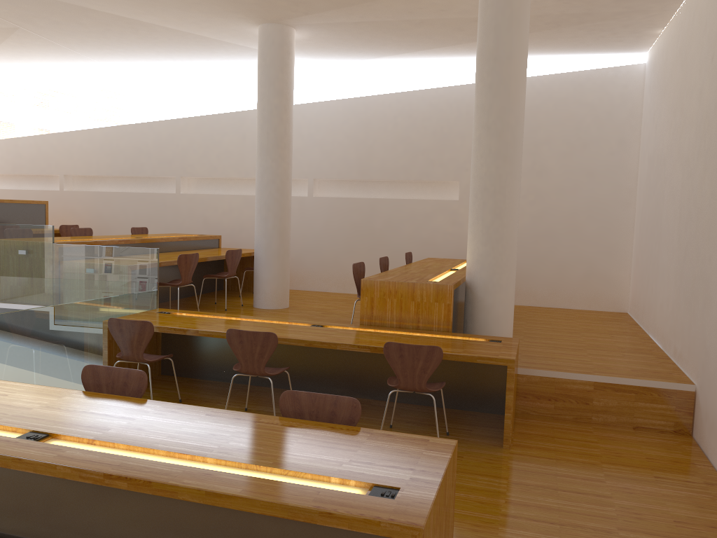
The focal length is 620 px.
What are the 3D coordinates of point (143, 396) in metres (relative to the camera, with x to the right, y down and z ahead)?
(-1.73, 1.02, 5.00)

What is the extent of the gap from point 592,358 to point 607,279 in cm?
311

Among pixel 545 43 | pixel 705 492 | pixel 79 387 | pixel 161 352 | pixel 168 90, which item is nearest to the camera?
pixel 705 492

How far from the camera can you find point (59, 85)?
10.3 m

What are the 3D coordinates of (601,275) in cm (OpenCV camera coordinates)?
(314, 9, 802)

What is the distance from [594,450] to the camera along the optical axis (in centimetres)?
413

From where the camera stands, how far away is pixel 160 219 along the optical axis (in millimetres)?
9791

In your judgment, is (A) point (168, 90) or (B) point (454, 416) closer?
(B) point (454, 416)

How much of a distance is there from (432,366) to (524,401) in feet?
4.03

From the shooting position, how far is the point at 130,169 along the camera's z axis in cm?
988

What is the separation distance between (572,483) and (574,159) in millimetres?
5383

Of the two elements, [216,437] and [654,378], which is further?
[654,378]

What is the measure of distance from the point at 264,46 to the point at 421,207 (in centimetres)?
299

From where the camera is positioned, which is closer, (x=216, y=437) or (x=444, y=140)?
(x=216, y=437)

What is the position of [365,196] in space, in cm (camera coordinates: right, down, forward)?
(11, -106, 905)

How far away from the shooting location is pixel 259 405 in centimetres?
484

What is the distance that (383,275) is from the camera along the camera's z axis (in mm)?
5464

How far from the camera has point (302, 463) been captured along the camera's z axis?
2.24m

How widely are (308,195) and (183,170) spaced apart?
2.10 meters

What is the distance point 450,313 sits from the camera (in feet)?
16.2

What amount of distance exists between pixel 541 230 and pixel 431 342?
428cm

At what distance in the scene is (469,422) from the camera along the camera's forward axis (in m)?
4.62

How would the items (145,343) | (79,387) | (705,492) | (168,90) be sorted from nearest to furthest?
(705,492)
(145,343)
(79,387)
(168,90)
